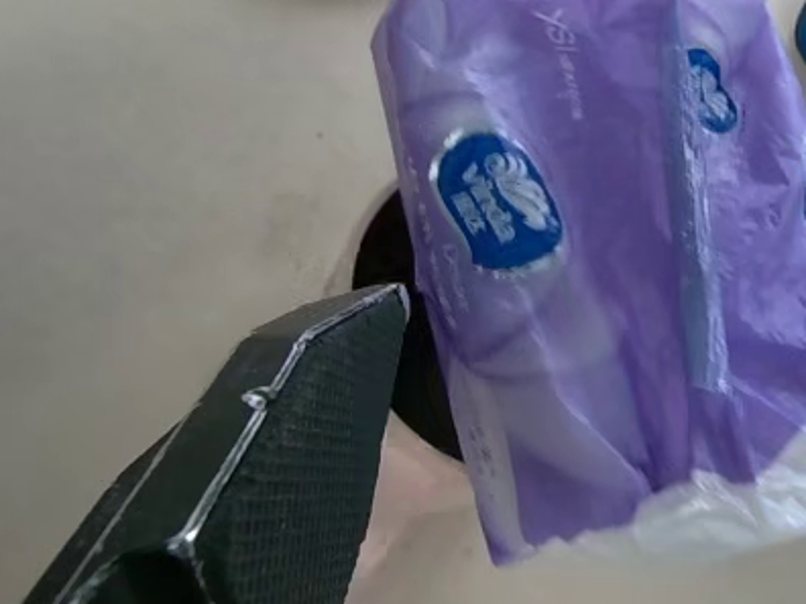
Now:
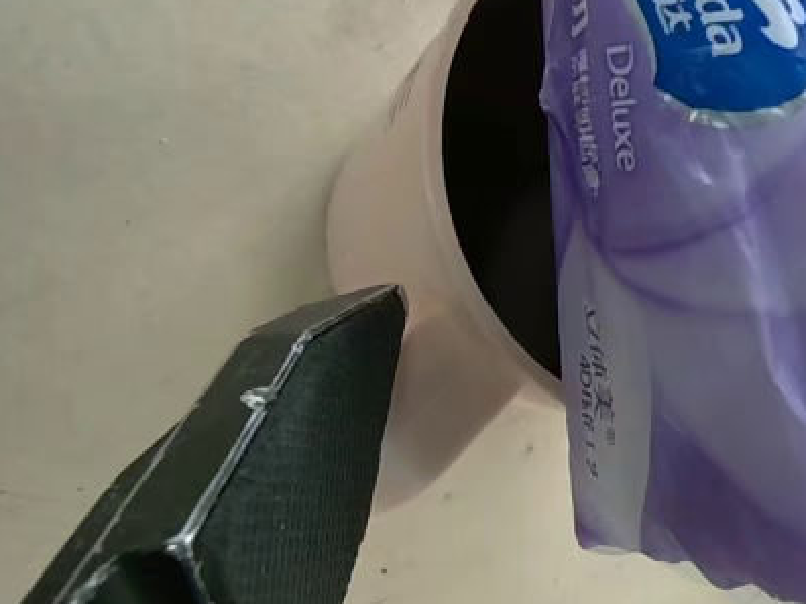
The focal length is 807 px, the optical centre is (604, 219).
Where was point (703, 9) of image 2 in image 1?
[490, 217]
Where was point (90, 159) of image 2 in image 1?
[95, 393]
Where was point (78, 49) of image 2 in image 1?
[74, 313]
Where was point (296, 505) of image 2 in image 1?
on the gripper
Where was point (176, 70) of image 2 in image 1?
[149, 313]
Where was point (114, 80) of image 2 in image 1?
[105, 330]
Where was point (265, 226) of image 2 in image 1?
hidden
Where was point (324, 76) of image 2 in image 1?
[262, 295]
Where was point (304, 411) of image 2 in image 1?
on the gripper
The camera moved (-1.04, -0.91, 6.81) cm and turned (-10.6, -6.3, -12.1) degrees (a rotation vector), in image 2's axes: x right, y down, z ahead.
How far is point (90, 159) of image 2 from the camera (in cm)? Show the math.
Match in image 1: (95, 393)
Lens distortion: small
Without the rotation = (95, 393) rotated by (10.6, 6.3, 12.1) degrees = (208, 143)
Shift in x = 208 − 90 = 118 px
Pixels from centre = 208 − 604 = -396 px
Depth = (focal length × move right − pixels from centre × move ahead) / shift = (807 × (-1.04) − (-396) × 6.81) / 118 = (-839.28 − (-2696.76)) / 118 = 1857.48 / 118 = 15.7 cm
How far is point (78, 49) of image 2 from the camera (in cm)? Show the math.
Match in image 1: (74, 313)
Lens distortion: too large to triangulate
Estimated depth ≈ 16.5 cm
